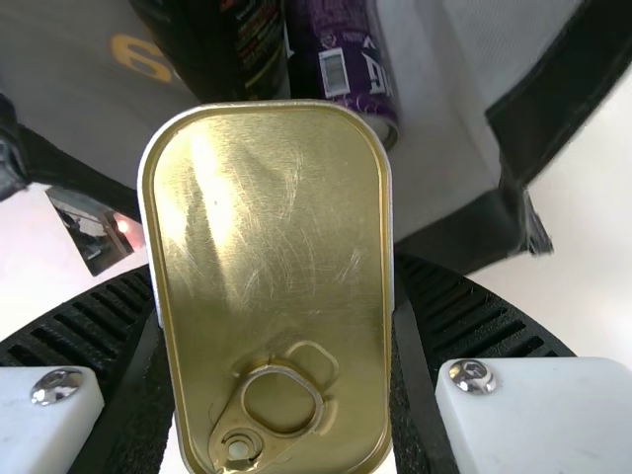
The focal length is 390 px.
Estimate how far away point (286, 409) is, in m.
0.090
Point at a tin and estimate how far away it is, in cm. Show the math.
Position in the image: (267, 188)
Edge pixels: (154, 291), (392, 285)
Apparent size = sqrt((392 - 154)^2 + (291 - 285)^2) = 238 px
Physical size: about 5.3 cm
Distance = focal length * physical size / apparent size = 390 * 5.3 / 238 = 8.7 cm
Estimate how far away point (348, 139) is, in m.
0.085
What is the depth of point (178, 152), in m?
0.082
